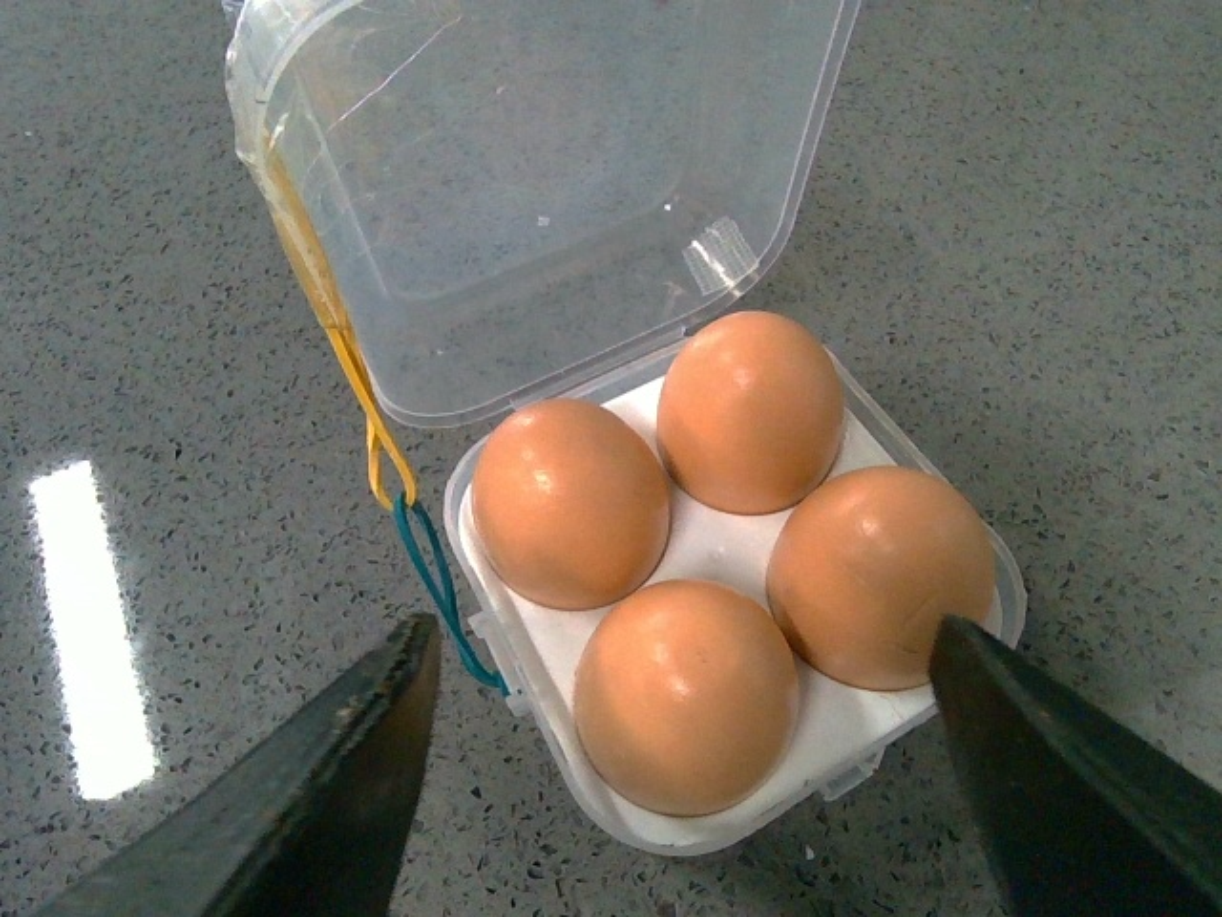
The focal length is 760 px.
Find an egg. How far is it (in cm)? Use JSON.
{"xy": [686, 698], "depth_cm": 12.7}
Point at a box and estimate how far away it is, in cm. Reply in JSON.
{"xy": [841, 755], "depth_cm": 14.2}
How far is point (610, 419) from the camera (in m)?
0.159
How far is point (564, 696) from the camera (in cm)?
15.1
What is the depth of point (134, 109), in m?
0.320
